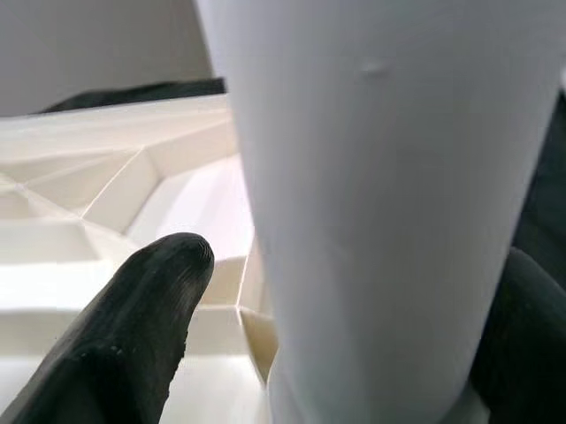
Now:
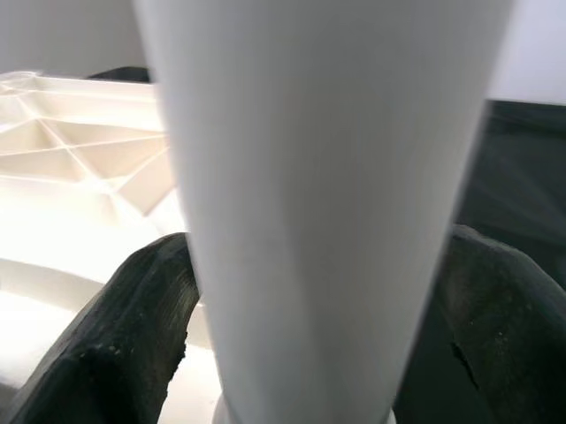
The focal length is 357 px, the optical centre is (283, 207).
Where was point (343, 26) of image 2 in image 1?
out of view
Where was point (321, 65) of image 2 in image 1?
out of view
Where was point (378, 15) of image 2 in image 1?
out of view
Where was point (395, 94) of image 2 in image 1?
out of view
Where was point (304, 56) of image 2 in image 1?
out of view
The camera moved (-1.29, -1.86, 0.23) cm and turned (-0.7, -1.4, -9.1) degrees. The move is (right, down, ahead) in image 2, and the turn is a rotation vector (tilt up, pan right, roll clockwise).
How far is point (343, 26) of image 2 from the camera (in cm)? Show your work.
Match in image 1: out of view, so can't triangulate
Depth by eye ≈ 3.9 cm
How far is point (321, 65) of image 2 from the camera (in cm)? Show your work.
Match in image 1: out of view, so can't triangulate
Depth by eye ≈ 4.0 cm
